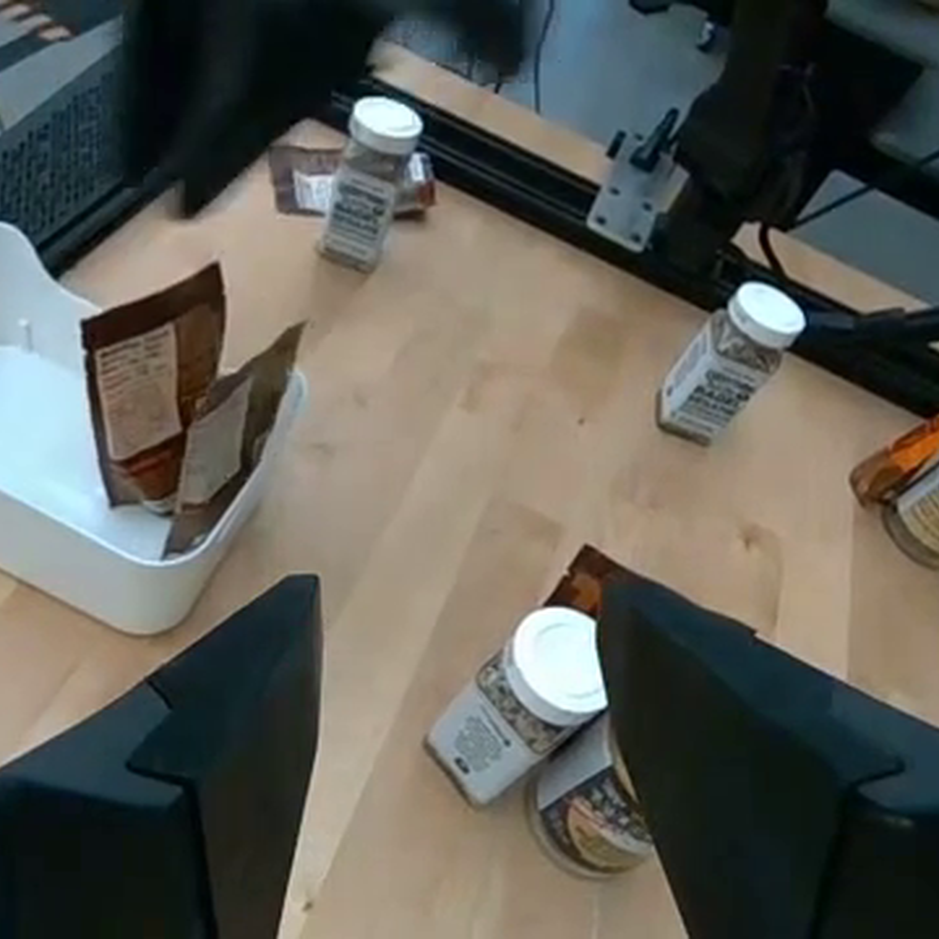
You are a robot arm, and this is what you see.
Query: Suppose one were moved onto the camera's line of sight to the other, both keeping their distances. Which of the dark brown packet at pixel [155, 335] or the white-topped jar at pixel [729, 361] would be blocked?
Result: The white-topped jar.
Query: The arm sets a ruler down so it separates the white-topped jar from the dark brown packet at pixel [155, 335]. Which side of the ruler is the white-topped jar on in the image, left or right?
Result: Right.
Query: Where would you grab the dark brown packet at pixel [155, 335], its left or right side, to pull it out toward the nearest side edge of the image?
Result: Left.
Query: Would an on-camera flash light the white-topped jar more strongly than the dark brown packet at pixel [155, 335]?
Result: No.
Query: If one sentence says the white-topped jar is not left of centre and another says the white-topped jar is not right of centre, which sentence is correct, the second or the first?
Result: The first.
